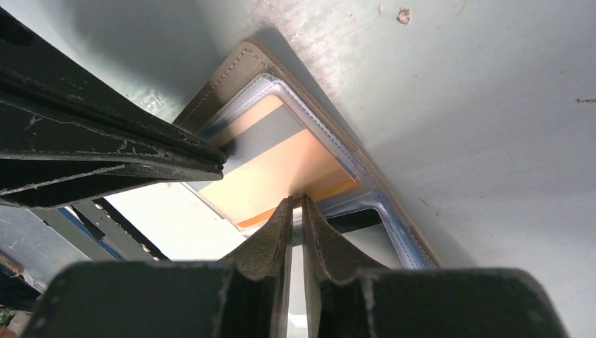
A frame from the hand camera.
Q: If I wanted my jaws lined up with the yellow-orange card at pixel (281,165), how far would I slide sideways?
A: 0.3 inches left
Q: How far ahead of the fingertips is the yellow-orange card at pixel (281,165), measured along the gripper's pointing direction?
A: 0.2 inches
